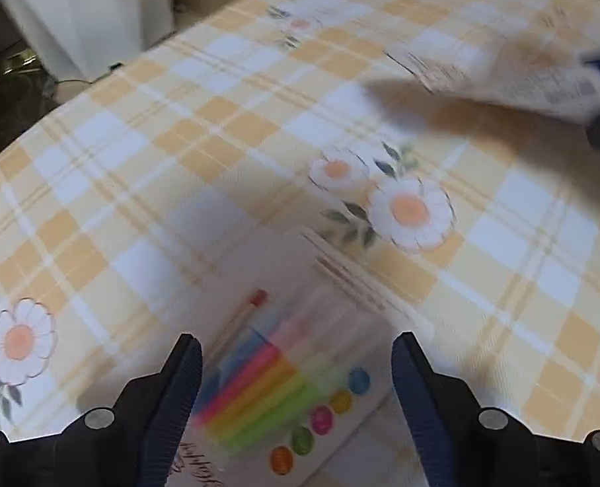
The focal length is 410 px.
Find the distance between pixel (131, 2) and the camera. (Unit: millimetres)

250 mm or so.

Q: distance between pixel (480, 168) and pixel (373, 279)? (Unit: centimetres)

8.4 cm

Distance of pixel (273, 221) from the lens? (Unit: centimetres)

Pixel (273, 221) sits about 16.7 cm away.

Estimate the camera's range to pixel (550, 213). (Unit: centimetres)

Pixel (550, 213) sits about 16.6 cm away.

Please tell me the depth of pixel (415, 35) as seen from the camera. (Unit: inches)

I'd estimate 10.2 in.

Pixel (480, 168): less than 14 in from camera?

yes

